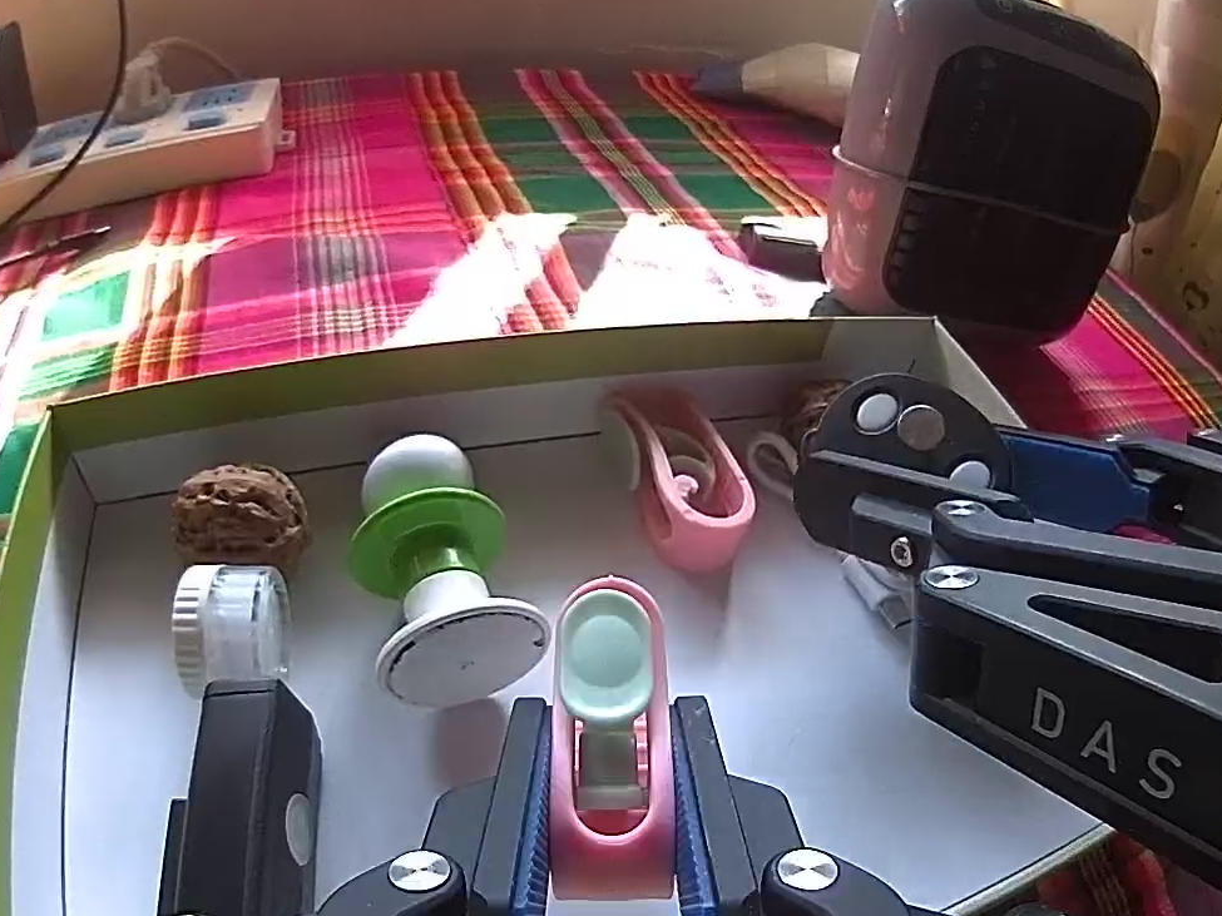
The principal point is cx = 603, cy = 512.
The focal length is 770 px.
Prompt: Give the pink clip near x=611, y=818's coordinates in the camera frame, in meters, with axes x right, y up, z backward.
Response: (0.001, -0.040, -0.101)

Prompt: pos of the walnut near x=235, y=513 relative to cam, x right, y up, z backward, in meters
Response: (-0.075, 0.002, -0.143)

